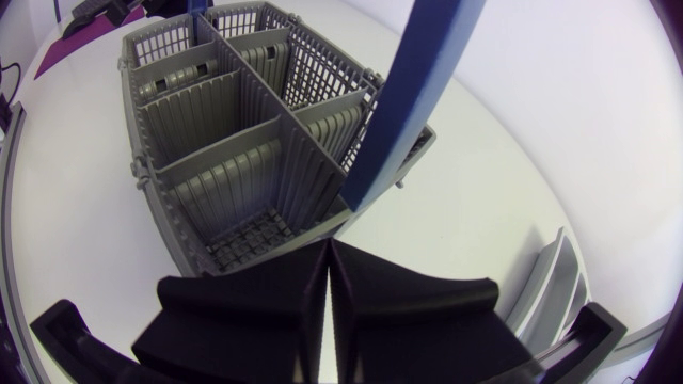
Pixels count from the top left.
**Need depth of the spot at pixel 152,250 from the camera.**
Maybe 16.1 centimeters.

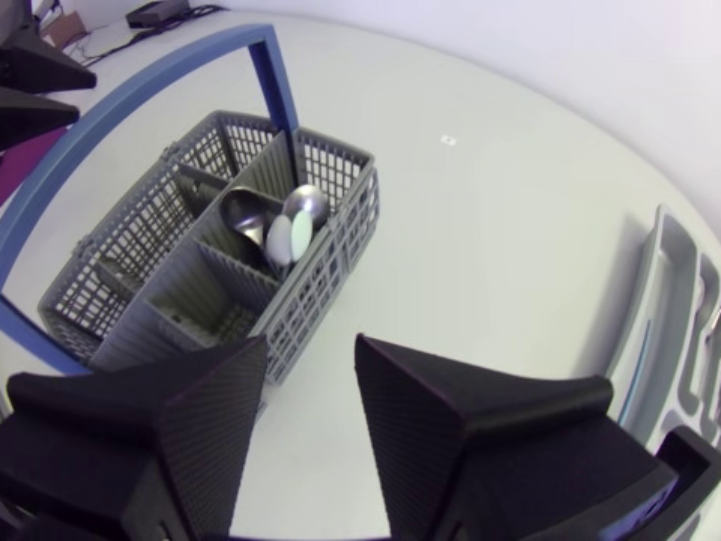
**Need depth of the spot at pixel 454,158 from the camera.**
Maybe 39.5 centimeters.

